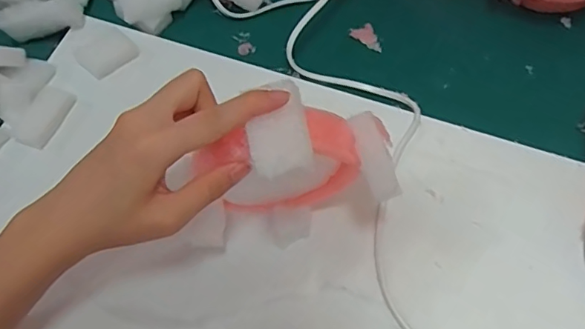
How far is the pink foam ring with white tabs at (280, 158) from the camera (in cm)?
31.1
